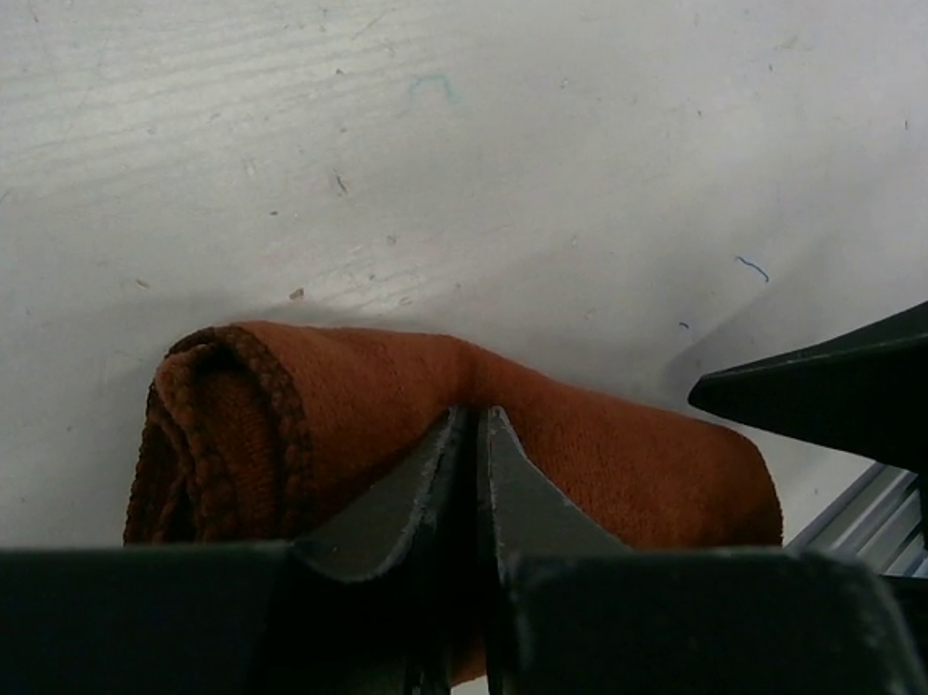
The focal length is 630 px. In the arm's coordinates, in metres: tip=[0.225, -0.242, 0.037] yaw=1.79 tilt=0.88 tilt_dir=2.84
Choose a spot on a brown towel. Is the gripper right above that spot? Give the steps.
Brown towel: at (274, 419)
Spot straight below the gripper: (419, 390)
Offset right in the image: about -0.048 m
Offset up in the image: about 0.010 m (as if seen from straight overhead; perspective puts the point's pixel below the landing spot)
Image right, in the arm's axes = (cos(yaw), sin(yaw)) = (cos(1.79), sin(1.79)) = (-0.217, 0.976)
Image up, in the arm's axes = (-sin(yaw), cos(yaw)) = (-0.976, -0.217)
Move = offset right * image right + offset up * image up = -0.048 * (-0.217, 0.976) + 0.010 * (-0.976, -0.217) = (0.001, -0.049) m
Target = tip + move = (0.225, -0.242) + (0.001, -0.049) = (0.226, -0.291) m
Distance to move = sqrt(0.001^2 + (-0.049)^2) = 0.049 m
Lined up (within 0.02 m)? 0.049 >= 0.02, so no
